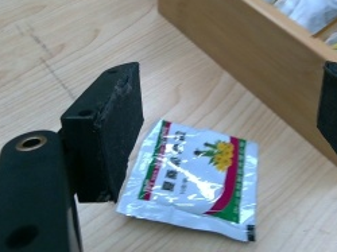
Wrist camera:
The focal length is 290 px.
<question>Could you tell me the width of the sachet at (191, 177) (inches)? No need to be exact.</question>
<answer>3 in</answer>
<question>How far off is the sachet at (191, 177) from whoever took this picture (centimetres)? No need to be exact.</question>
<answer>19 cm</answer>
